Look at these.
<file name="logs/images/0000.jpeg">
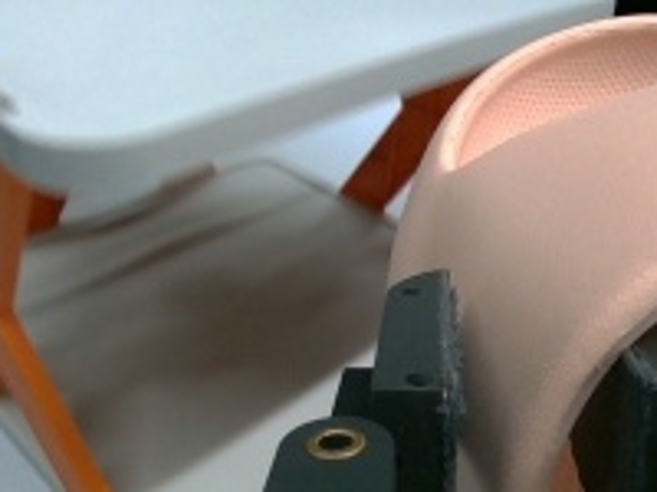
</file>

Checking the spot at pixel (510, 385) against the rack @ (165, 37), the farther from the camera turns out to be the rack @ (165, 37).
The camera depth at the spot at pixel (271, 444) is 0.302 meters.
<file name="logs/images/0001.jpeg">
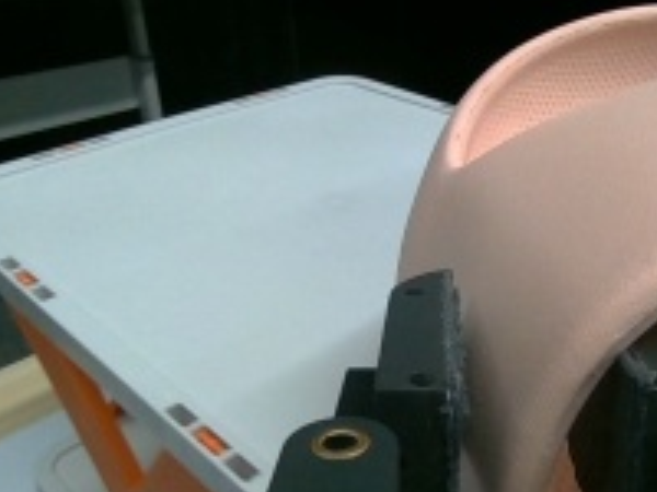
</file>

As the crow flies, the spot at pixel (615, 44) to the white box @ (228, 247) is 0.162 meters.
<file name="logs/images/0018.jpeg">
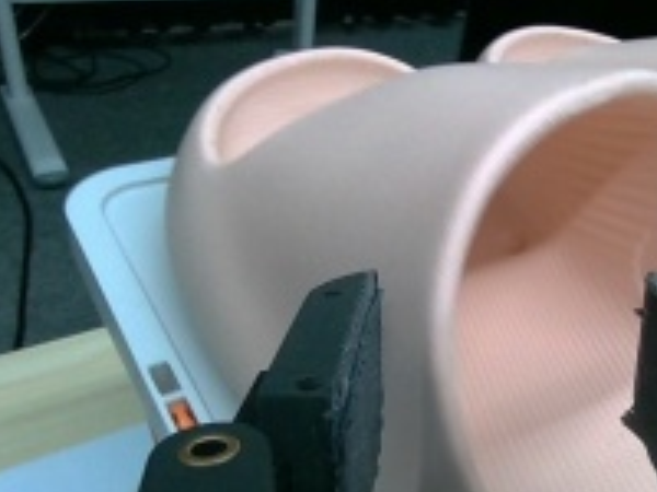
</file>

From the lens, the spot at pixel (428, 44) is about 2.504 meters away.
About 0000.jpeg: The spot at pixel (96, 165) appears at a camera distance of 0.161 meters.
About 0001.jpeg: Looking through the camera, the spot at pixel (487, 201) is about 0.109 meters away.
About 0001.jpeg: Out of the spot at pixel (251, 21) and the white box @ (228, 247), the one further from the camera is the spot at pixel (251, 21).
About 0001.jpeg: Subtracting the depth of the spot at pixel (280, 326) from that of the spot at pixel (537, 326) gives -0.149 meters.
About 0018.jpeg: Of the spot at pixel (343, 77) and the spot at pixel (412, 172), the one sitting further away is the spot at pixel (343, 77).
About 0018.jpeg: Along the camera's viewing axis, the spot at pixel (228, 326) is 0.163 meters out.
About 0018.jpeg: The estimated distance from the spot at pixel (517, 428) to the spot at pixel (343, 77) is 0.131 meters.
